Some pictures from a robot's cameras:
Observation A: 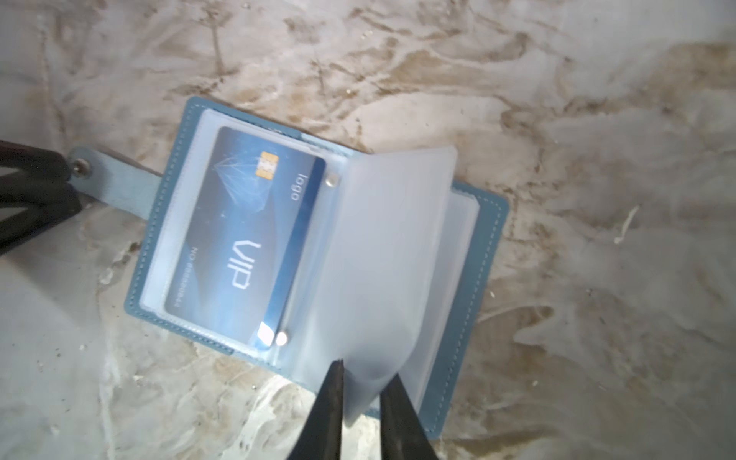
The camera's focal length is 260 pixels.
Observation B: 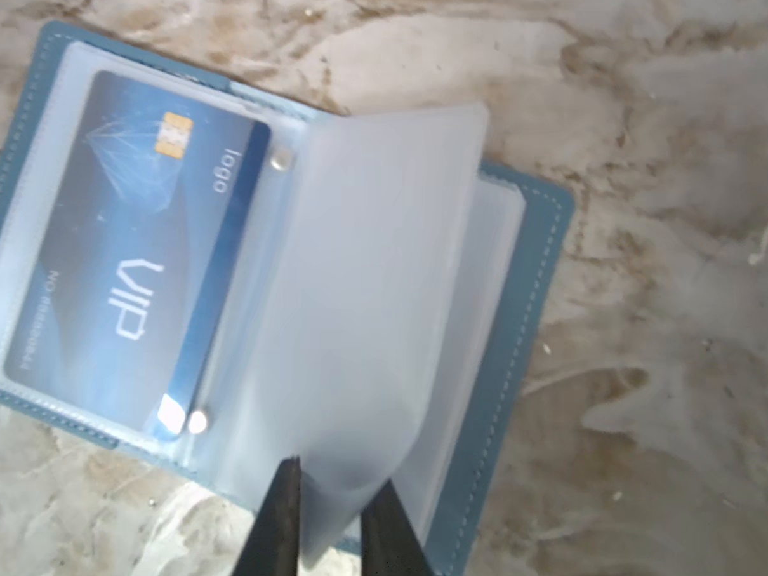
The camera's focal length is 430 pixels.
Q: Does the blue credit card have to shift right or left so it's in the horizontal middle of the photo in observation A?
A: right
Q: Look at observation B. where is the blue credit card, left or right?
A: left
